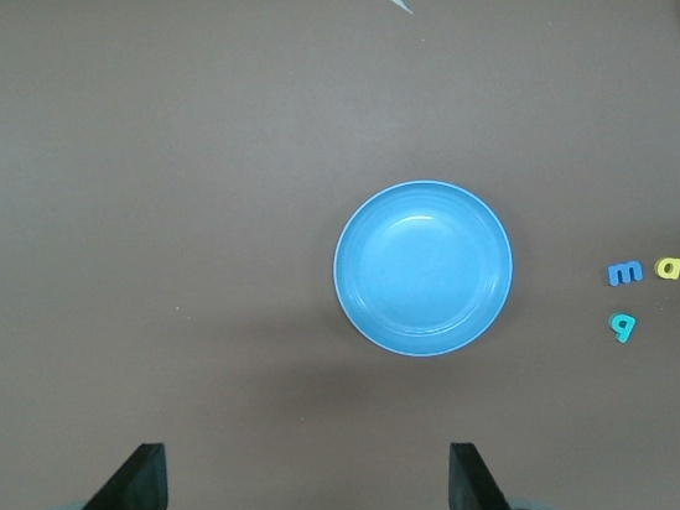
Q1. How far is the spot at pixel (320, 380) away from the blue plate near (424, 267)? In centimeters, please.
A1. ~18.3cm

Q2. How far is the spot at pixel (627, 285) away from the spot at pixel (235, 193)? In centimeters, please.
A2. ~46.4cm

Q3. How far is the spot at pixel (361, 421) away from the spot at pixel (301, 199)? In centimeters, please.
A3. ~27.5cm

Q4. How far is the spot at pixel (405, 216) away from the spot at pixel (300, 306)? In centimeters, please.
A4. ~16.1cm

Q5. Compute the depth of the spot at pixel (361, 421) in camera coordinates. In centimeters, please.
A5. ~57.6cm

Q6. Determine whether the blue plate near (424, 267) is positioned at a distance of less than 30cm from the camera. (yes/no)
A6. no

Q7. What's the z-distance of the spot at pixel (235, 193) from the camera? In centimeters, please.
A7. ~55.4cm

